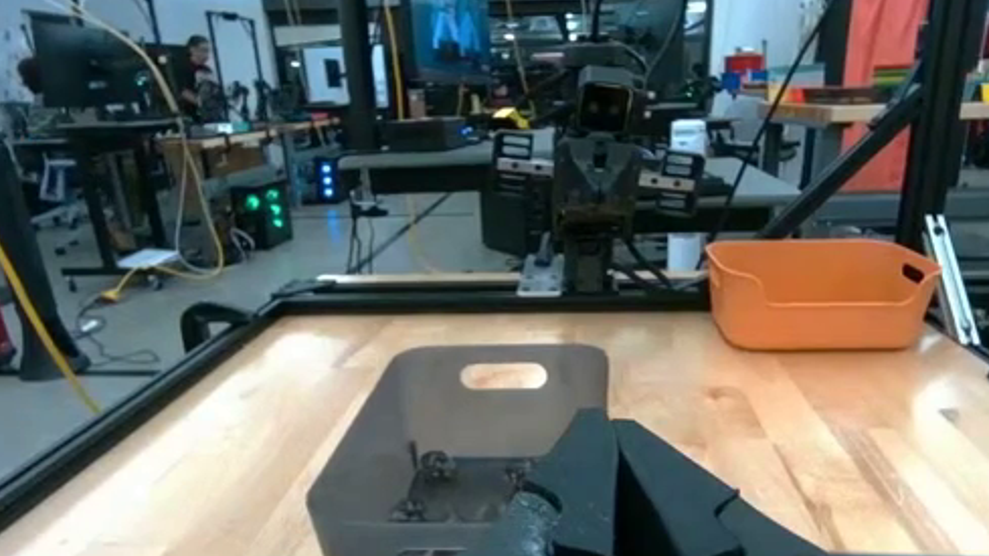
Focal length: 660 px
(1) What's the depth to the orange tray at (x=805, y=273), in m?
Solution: ~0.722 metres
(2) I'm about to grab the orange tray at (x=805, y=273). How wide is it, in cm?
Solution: ~19.7 centimetres
